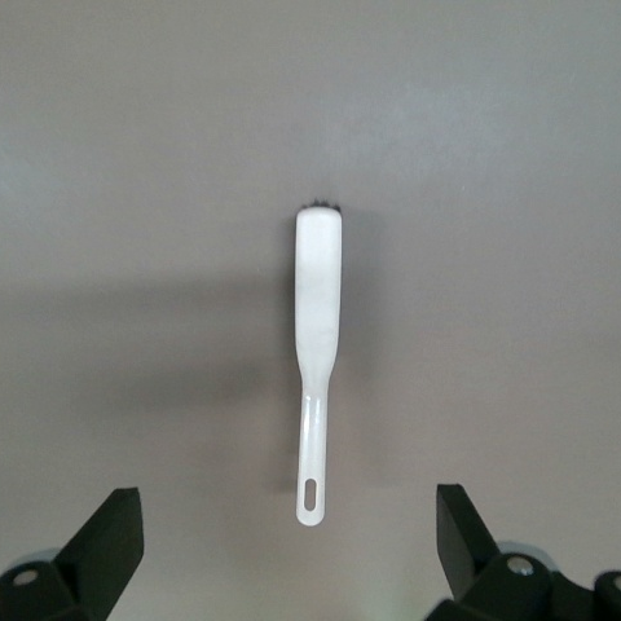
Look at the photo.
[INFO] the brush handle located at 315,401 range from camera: 46.1 centimetres
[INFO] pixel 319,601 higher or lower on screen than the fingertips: lower
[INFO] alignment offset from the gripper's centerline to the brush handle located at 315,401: 0.6 centimetres right; 5.6 centimetres down
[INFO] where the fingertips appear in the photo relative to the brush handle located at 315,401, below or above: below
